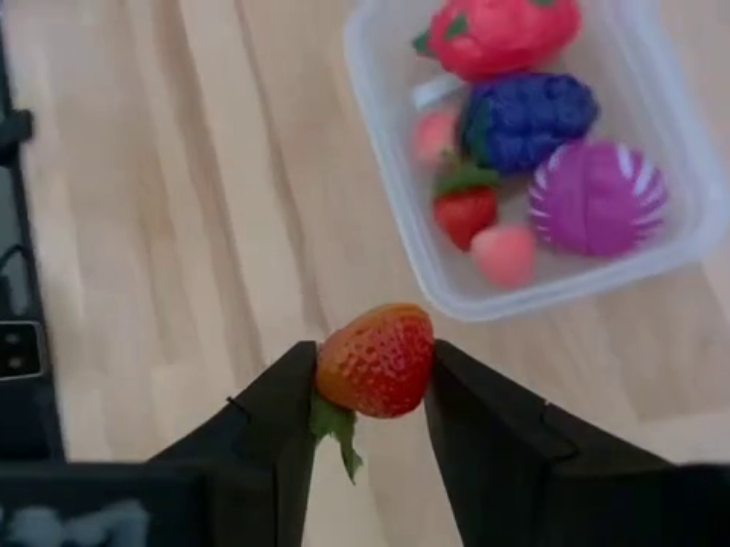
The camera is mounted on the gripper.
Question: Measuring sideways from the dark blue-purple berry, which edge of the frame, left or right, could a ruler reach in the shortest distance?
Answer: right

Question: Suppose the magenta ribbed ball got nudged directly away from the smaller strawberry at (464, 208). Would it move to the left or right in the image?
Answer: right

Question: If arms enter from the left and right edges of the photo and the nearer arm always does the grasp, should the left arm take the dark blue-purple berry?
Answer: no

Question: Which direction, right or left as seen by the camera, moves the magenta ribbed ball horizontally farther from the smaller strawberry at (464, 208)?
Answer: right

